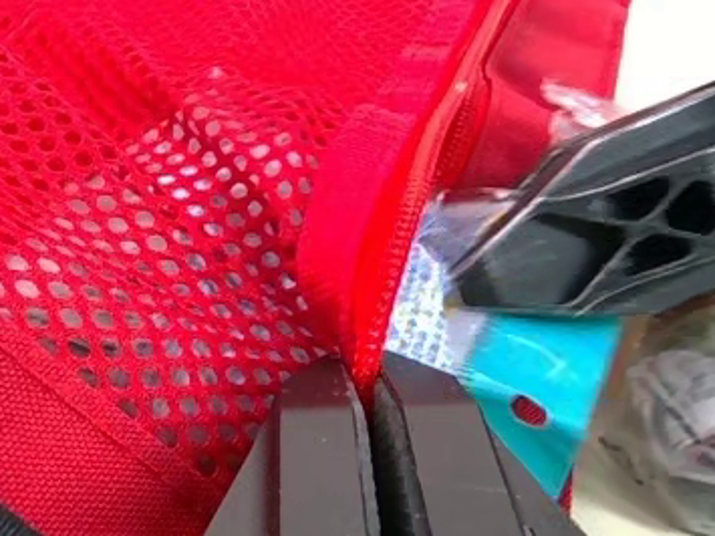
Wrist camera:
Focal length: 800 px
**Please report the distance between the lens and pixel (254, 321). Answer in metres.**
0.110

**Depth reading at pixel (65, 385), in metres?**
0.089

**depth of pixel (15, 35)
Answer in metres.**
0.134

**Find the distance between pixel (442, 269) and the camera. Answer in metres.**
0.117

